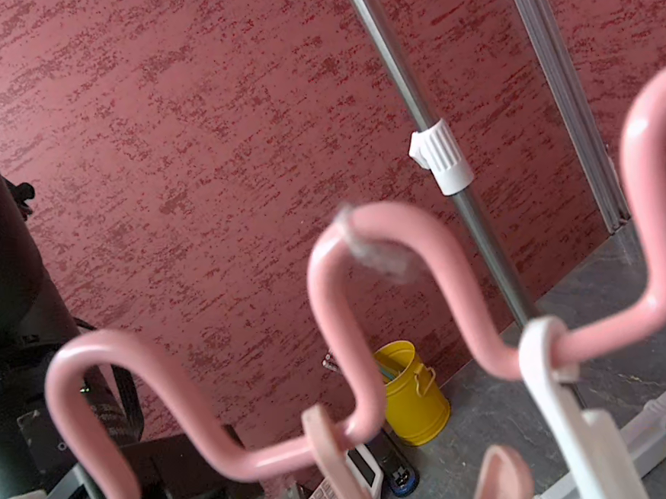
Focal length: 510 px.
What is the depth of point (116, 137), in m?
0.664
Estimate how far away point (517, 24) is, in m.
0.833
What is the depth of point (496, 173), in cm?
87.4
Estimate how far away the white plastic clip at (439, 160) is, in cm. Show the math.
Real span ≈ 5.1 cm
Edges: (423, 131), (457, 192)
Apparent span = sqrt((457 - 423)^2 + (192 - 131)^2) = 70 px
Depth = focal length * real span / apparent span = 510 * 5.1 / 70 = 37.2 cm
